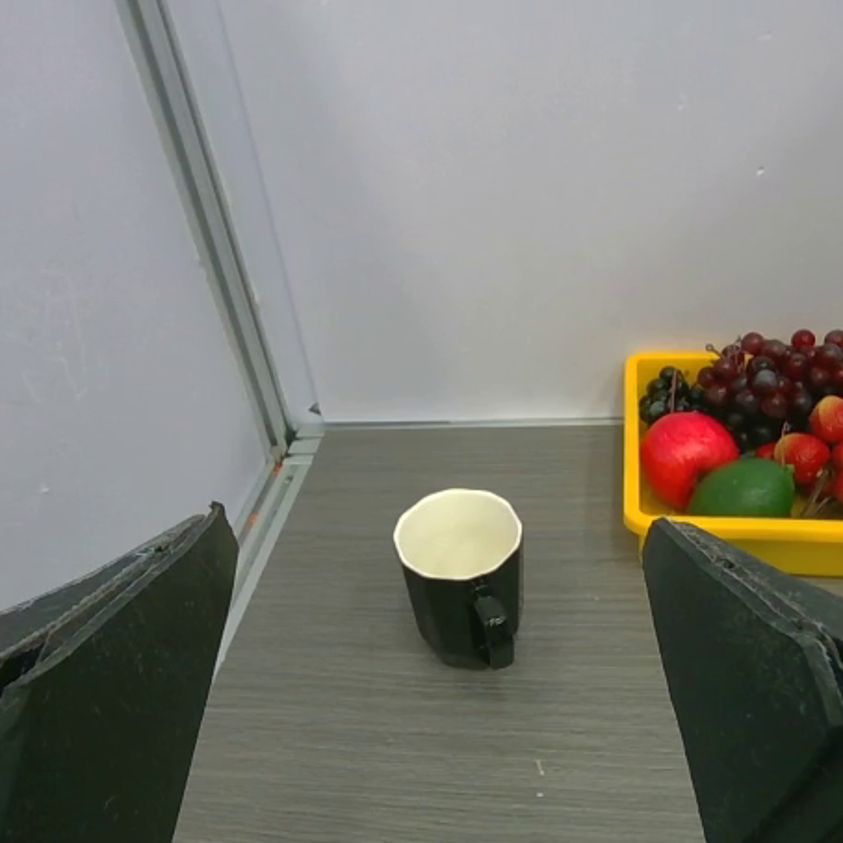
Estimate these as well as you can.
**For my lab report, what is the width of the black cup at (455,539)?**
Around 73 mm, I'd say.

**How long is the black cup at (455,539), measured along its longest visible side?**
About 121 mm, I think.

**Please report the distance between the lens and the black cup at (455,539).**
Looks like 510 mm.

